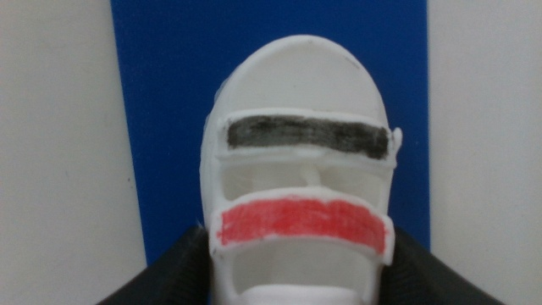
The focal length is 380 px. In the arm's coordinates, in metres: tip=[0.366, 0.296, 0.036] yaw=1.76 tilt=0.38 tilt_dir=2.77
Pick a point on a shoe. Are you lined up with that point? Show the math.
Shoe: pixel (301, 179)
Where the gripper would land: (289, 257)
Error right in the image ~ -0.004 m
Error up in the image ~ 0.026 m
Image right, in the arm's axes = (cos(yaw), sin(yaw)) = (cos(1.76), sin(1.76)) = (-0.188, 0.982)
Image up, in the arm's axes = (-sin(yaw), cos(yaw)) = (-0.982, -0.188)
Move = error right * image right + error up * image up = -0.004 * (-0.188, 0.982) + 0.026 * (-0.982, -0.188) = (-0.025, -0.009) m
Target = tip + move = (0.366, 0.296) + (-0.025, -0.009) = (0.341, 0.287) m
Distance to move = sqrt((-0.025)**2 + (-0.009)**2) = 0.027 m
Lined up (within 0.02 m)? 0.027 >= 0.02, so no
